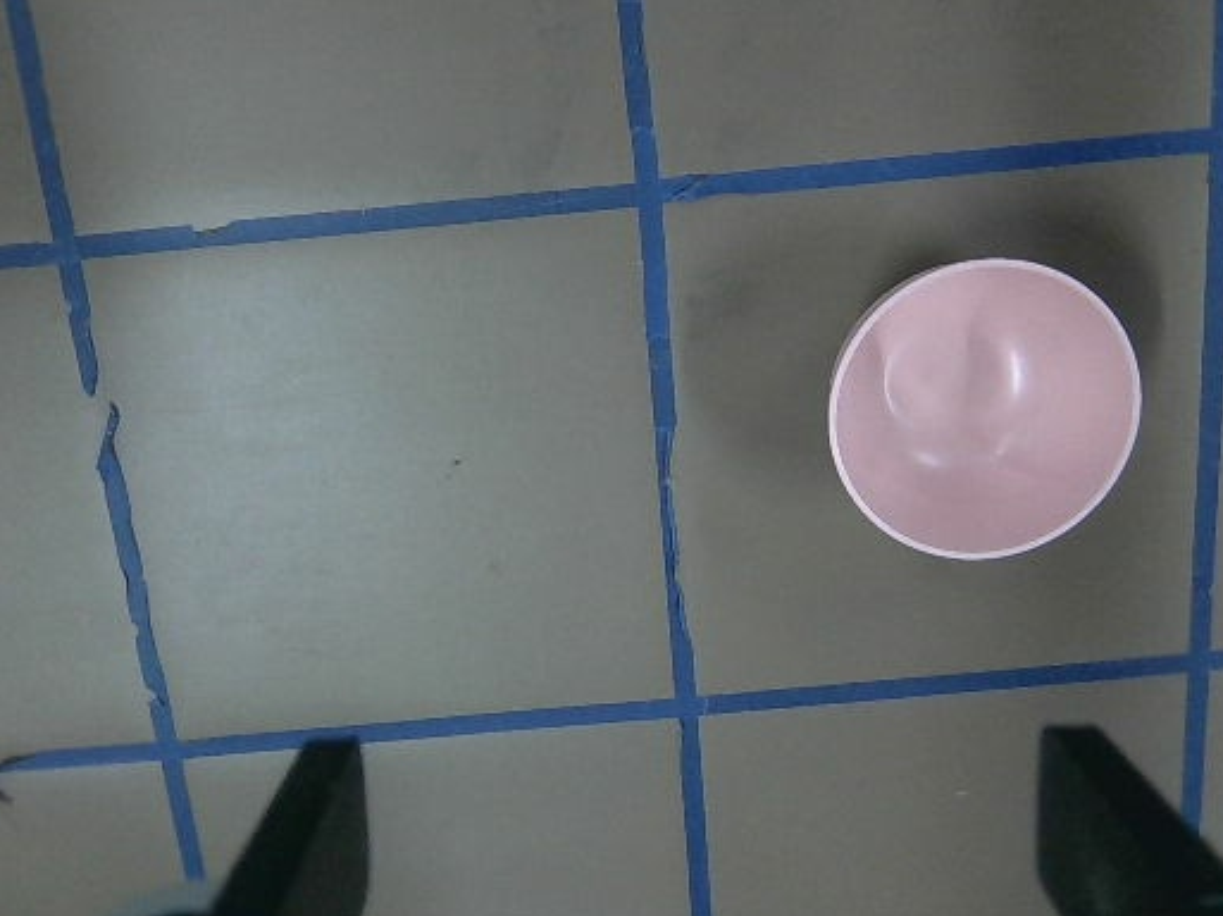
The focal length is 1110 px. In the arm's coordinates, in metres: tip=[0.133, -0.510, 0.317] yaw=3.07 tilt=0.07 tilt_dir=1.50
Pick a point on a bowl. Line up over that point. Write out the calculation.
Bowl: pixel (985, 390)
Spot straight below the gripper: (642, 358)
Gap right in the picture ≈ 0.147 m
Gap up in the picture ≈ -0.017 m
Picture right, in the arm's axes = (cos(yaw), sin(yaw)) = (cos(3.07), sin(3.07)) = (-0.997, 0.072)
Picture up, in the arm's axes = (-sin(yaw), cos(yaw)) = (-0.072, -0.997)
Move = gap right × picture right + gap up × picture up = 0.147 × (-0.997, 0.072) + (-0.017) × (-0.072, -0.997) = (-0.145, 0.028) m
New position = tip + move = (0.133, -0.510) + (-0.145, 0.028) = (-0.012, -0.482) m
Distance to move = √((-0.145)² + 0.028²) = 0.148 m
Lined up before the move (within 0.02 m)? 0.148 ≥ 0.02, so no
